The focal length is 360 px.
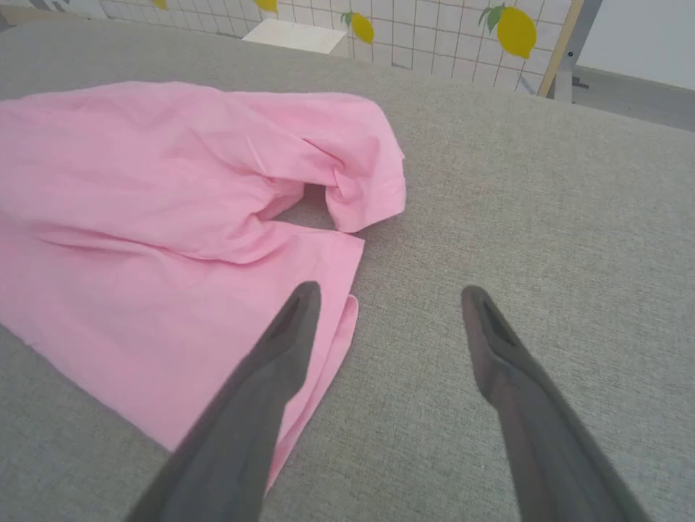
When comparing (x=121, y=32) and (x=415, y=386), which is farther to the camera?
(x=121, y=32)

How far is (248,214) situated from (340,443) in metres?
0.128

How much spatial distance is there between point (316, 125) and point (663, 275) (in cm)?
22.8

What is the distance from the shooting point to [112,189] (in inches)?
8.37

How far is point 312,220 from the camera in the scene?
0.234 meters

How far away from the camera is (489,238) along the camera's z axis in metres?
0.218

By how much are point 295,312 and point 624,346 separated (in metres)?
0.186

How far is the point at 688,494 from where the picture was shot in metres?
0.142

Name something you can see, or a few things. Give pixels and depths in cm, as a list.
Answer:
- leg hem [340, 275]: 19.8 cm

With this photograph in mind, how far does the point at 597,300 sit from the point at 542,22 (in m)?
0.704

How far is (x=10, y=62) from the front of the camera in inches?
15.54

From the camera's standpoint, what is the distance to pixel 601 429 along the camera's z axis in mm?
158

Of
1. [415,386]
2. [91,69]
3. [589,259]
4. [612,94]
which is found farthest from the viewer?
[612,94]

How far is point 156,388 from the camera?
0.185 m

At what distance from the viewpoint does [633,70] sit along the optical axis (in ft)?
2.483

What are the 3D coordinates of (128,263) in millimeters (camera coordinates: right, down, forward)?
(-120, 1, 205)

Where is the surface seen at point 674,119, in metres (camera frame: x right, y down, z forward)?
(0.803, -0.350, 0.790)

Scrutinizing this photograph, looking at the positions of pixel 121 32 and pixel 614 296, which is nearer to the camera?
pixel 614 296
